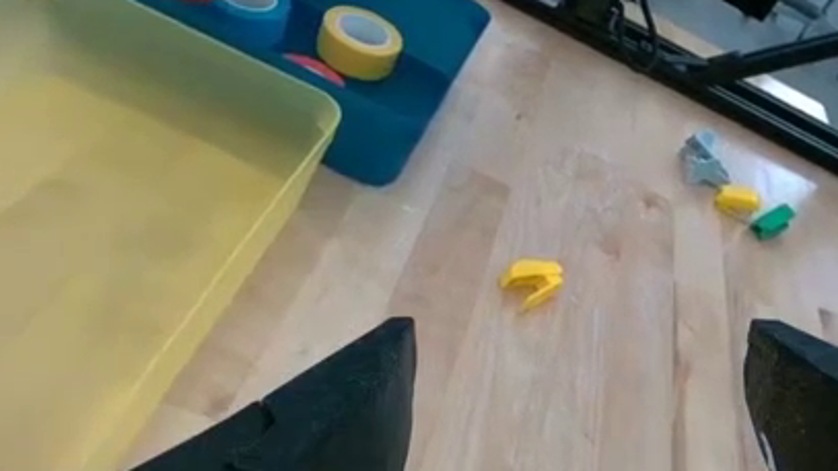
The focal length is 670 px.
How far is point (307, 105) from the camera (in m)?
0.378
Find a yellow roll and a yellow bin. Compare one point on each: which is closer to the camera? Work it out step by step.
Yellow roll: at (359, 42), depth ≈ 49.2 cm
Yellow bin: at (85, 151), depth ≈ 36.4 cm
Compare the depths: 36.4 < 49.2
Closer: yellow bin
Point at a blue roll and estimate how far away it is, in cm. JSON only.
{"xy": [250, 9], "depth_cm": 46.7}
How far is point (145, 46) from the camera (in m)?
0.376
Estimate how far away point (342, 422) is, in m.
0.074
